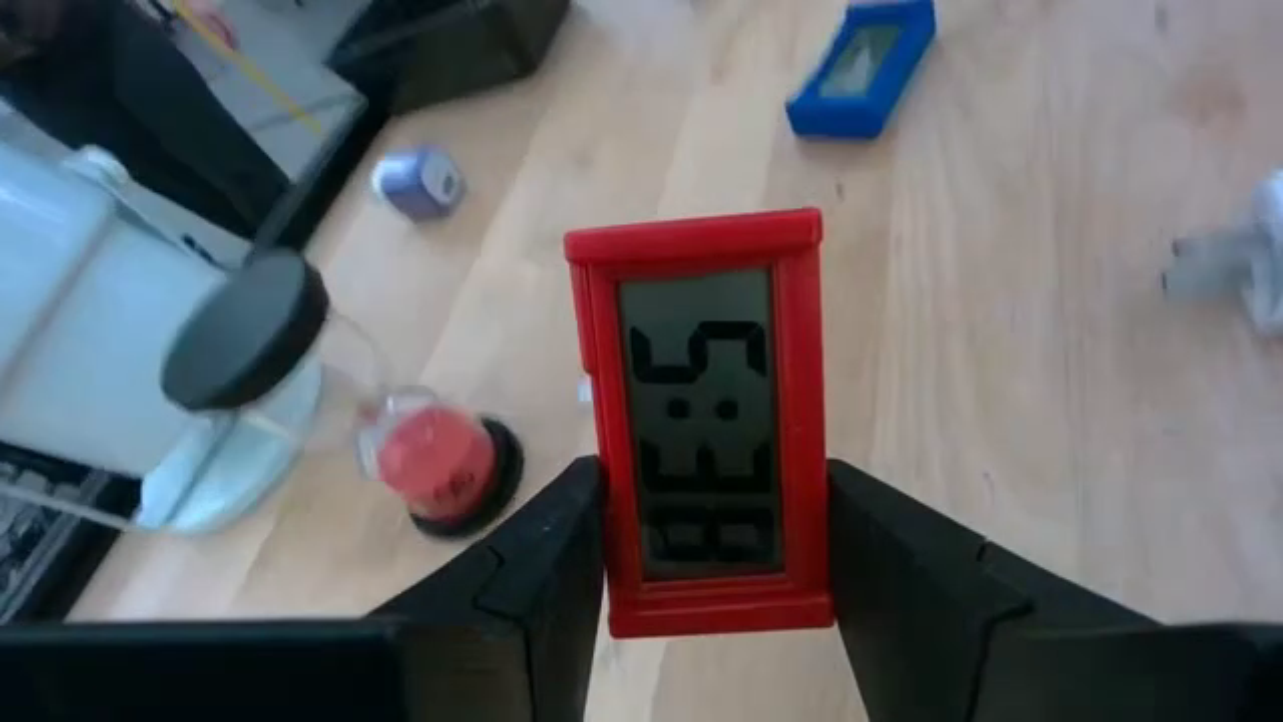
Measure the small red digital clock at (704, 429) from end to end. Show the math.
Physical size ~ 5.8 cm
Edges: (692, 219), (716, 632)
Size in the image = sqrt((716 - 692)**2 + (632 - 219)**2) = 414 px
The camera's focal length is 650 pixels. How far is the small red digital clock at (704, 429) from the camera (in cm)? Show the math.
Depth = focal length * physical size / size in the image = 650 * 5.8 / 414 = 9.1 cm
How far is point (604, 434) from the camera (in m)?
0.091
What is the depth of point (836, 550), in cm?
9.4
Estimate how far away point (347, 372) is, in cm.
30.5
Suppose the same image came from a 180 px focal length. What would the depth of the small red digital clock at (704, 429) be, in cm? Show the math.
Depth = focal length * physical size / size in the image = 180 * 5.8 / 414 = 2.5 cm
